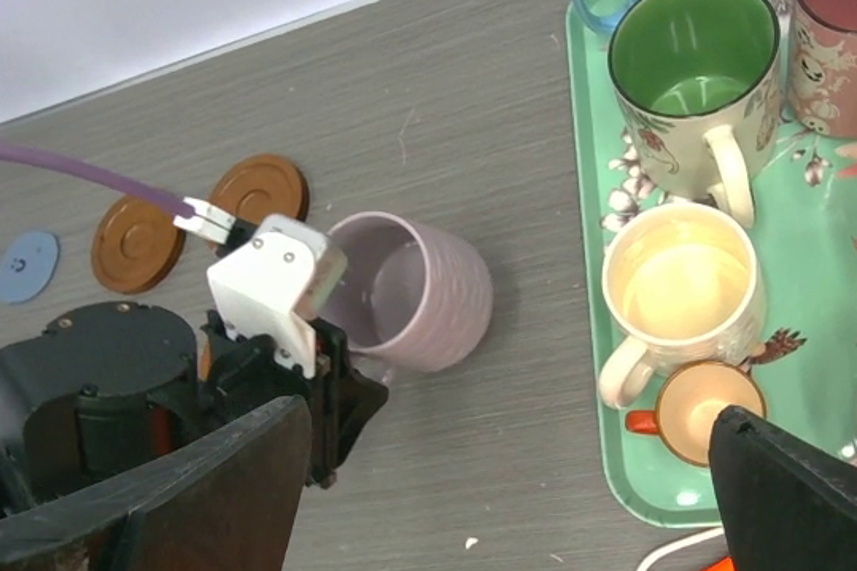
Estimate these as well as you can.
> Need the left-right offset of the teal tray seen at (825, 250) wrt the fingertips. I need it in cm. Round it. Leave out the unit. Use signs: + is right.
+21
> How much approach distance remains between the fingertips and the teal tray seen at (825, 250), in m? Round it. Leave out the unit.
0.26
